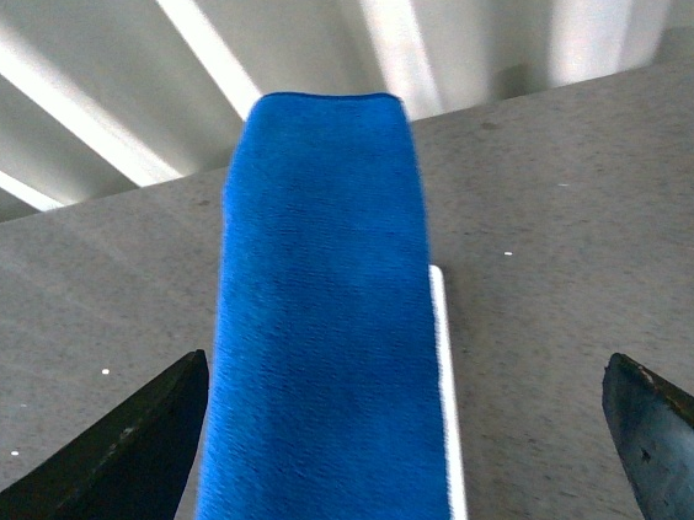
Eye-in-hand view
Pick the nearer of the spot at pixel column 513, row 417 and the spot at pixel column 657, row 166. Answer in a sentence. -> The spot at pixel column 513, row 417 and the spot at pixel column 657, row 166 differ in depth, and the closer of them is the spot at pixel column 513, row 417.
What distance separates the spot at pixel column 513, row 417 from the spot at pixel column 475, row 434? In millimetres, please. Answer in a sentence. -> Taking depth into account, the spot at pixel column 513, row 417 and the spot at pixel column 475, row 434 are 27 millimeters apart.
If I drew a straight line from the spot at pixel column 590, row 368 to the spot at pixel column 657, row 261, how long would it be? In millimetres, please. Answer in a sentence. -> The real-world distance between the spot at pixel column 590, row 368 and the spot at pixel column 657, row 261 is approximately 92 millimeters.
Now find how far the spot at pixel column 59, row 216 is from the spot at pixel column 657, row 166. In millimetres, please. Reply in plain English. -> Straight-line distance, the spot at pixel column 657, row 166 to the spot at pixel column 59, row 216: 612 millimeters.
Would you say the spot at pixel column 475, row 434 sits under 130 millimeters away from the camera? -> no
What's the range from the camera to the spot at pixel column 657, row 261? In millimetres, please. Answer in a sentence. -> Measured from the camera, the spot at pixel column 657, row 261 is 334 millimeters away.
